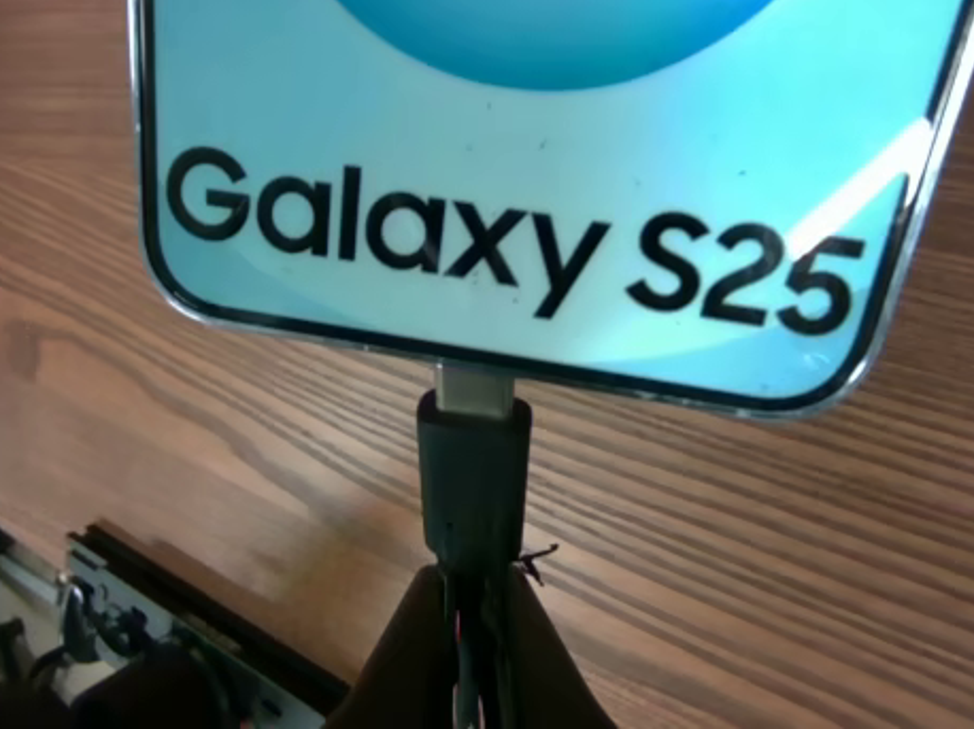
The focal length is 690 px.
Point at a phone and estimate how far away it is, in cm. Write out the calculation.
Pixel: (556, 173)
Opposite edges: (143, 190), (930, 190)
Span in pixels = 930 - 143 = 787 px
Physical span: about 7.0 cm
Distance = focal length * physical span / span in pixels = 690 * 7.0 / 787 = 6.1 cm
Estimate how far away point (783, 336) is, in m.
0.061
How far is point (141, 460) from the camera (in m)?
0.429
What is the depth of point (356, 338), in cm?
6.8
